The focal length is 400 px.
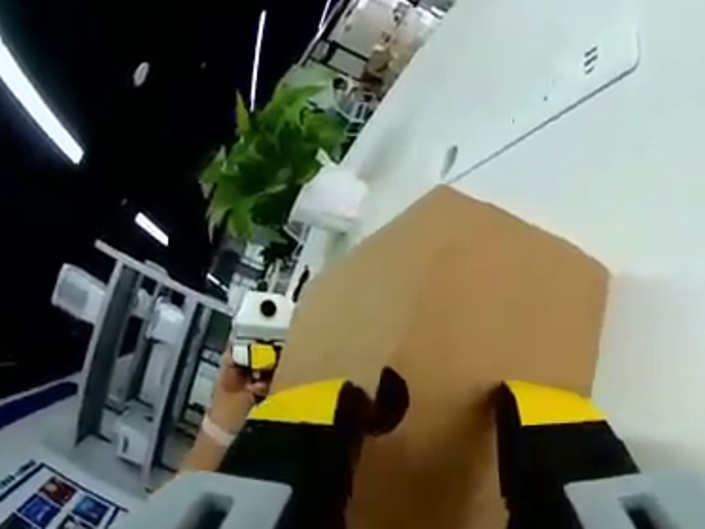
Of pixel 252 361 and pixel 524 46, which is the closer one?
pixel 524 46

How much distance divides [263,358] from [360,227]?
42.2cm

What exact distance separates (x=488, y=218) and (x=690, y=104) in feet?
0.402

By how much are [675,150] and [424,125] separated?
19.25 inches

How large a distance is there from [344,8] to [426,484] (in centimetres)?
607.8

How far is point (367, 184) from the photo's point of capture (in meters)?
0.865

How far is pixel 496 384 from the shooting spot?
115 millimetres

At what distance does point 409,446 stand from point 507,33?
45.6 centimetres

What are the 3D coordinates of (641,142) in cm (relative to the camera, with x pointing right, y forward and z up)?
(14.3, 15.3, 5.7)

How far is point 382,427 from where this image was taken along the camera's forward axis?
0.108m

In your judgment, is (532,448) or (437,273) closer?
(532,448)

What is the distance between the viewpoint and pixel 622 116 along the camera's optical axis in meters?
0.170

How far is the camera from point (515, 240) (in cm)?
12.5

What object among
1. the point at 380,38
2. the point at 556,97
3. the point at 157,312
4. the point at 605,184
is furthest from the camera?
the point at 380,38

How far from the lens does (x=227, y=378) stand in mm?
507

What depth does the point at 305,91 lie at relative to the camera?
2.400 ft

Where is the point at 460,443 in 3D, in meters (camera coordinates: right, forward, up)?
(0.030, 0.109, -0.055)

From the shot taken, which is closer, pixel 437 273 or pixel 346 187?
pixel 437 273

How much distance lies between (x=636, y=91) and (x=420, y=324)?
0.593ft

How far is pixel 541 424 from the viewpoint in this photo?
85 millimetres

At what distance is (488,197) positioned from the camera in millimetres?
302

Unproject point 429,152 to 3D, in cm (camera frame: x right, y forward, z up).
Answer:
(10.2, 50.6, 14.9)

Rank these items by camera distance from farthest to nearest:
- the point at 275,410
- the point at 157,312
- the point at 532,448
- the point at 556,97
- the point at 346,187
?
1. the point at 157,312
2. the point at 346,187
3. the point at 556,97
4. the point at 275,410
5. the point at 532,448
